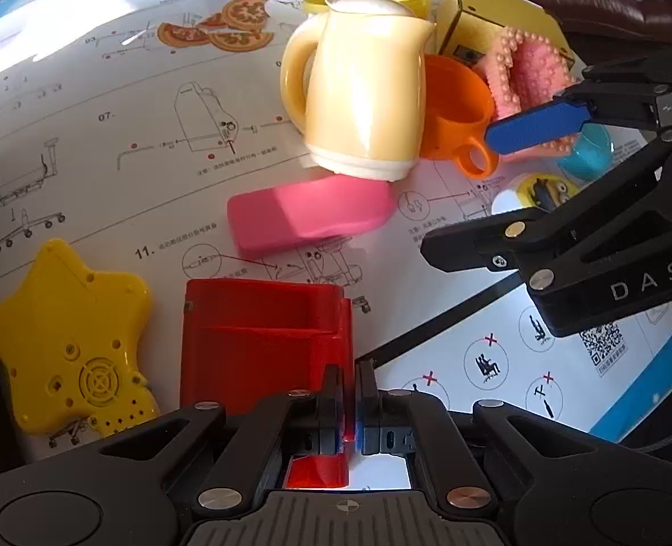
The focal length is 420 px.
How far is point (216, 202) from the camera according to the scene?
0.765 ft

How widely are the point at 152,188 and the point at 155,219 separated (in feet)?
0.071

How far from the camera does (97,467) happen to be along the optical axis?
0.203 feet

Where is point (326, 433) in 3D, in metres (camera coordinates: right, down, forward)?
(-0.002, 0.041, 0.104)

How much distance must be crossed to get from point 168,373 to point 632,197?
0.683 ft

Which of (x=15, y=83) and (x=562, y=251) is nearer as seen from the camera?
(x=562, y=251)

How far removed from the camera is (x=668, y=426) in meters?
0.256

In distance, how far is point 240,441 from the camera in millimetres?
80

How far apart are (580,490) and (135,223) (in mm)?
234

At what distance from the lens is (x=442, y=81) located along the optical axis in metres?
0.262

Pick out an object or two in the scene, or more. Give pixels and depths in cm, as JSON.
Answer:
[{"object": "yellow star toy", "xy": [69, 336], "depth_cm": 16.5}, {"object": "minion toy", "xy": [540, 188], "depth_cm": 24.0}, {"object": "teal cup", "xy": [590, 153], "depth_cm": 28.8}, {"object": "pink block", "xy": [310, 215], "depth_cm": 22.2}, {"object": "red plastic box", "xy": [262, 336], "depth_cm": 16.7}]

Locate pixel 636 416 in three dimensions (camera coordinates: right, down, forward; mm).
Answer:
(219, 105, 238)

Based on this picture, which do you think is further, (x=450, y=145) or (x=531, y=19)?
(x=531, y=19)

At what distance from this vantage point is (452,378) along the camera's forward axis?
0.732 ft

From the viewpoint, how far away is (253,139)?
25.4cm

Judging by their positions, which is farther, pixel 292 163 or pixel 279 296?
pixel 292 163

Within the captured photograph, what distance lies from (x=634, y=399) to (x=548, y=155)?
7.42 inches

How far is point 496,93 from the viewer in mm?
234
